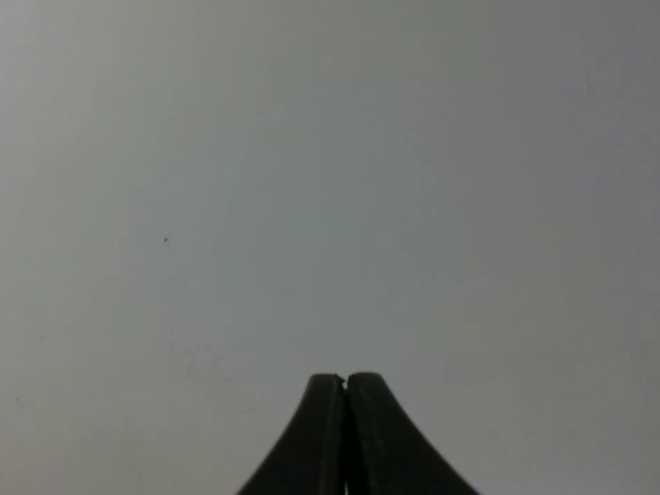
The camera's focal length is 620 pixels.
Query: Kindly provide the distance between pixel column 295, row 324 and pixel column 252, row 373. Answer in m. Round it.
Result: ~0.07 m
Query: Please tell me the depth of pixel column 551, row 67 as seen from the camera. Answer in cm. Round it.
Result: ~61 cm
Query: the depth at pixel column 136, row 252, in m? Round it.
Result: ~0.68 m
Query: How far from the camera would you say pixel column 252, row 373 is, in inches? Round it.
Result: ~27 in
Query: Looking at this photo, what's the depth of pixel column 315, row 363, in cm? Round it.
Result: ~67 cm
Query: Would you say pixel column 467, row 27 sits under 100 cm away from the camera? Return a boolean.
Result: true
